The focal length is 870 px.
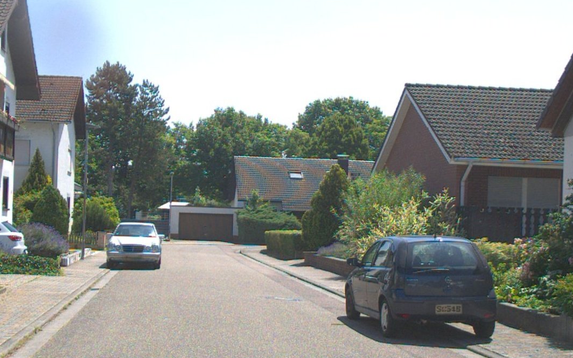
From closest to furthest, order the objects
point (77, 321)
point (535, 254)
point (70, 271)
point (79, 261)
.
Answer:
point (77, 321) → point (535, 254) → point (70, 271) → point (79, 261)

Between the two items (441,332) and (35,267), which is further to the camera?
(35,267)

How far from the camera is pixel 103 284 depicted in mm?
20148

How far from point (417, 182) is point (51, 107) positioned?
26.4 metres

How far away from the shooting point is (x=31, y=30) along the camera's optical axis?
111 feet

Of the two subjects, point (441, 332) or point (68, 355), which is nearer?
point (68, 355)

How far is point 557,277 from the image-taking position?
1270 cm

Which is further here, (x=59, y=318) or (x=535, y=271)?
(x=535, y=271)

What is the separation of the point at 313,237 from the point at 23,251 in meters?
15.7

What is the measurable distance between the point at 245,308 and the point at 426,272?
3998 millimetres

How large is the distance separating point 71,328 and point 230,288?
818 cm

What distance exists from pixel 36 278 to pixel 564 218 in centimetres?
1216

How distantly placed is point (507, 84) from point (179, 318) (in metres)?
22.6

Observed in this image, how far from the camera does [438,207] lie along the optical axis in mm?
29088

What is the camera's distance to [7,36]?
1272 inches

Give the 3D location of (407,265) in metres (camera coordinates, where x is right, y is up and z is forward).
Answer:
(1.73, -1.18, 12.54)

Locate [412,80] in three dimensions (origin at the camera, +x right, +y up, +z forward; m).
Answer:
(4.57, 3.42, 32.42)

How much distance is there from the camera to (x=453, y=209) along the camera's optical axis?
1029 inches

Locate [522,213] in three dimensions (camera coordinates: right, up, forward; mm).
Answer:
(7710, -1100, 29197)

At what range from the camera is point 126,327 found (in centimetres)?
1205

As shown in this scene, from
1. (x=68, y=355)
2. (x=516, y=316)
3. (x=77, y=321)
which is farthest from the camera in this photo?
(x=516, y=316)

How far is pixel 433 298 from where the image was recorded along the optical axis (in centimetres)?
1223

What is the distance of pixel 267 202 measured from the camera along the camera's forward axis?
69.9 m
